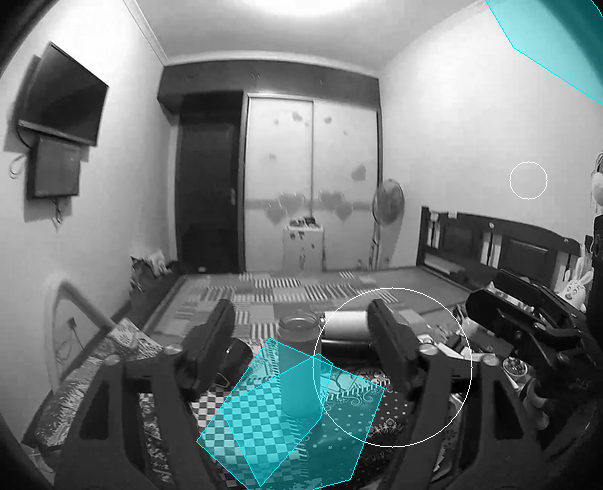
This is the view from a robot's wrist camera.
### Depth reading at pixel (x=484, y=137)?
41.4 inches.

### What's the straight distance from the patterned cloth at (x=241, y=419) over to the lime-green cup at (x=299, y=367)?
5.8 inches.

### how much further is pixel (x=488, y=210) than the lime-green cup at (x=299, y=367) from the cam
33.1 inches.

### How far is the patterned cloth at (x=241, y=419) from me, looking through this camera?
11.1 inches.

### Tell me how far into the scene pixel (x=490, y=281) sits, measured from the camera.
43.1 inches.

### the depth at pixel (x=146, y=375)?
2.6 inches.

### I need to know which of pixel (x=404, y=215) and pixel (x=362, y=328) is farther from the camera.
Pixel (x=404, y=215).

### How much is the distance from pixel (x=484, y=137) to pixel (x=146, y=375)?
69.8 inches.

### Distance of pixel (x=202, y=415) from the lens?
10.9 inches.

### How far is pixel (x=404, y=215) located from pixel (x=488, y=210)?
40.2 inches.

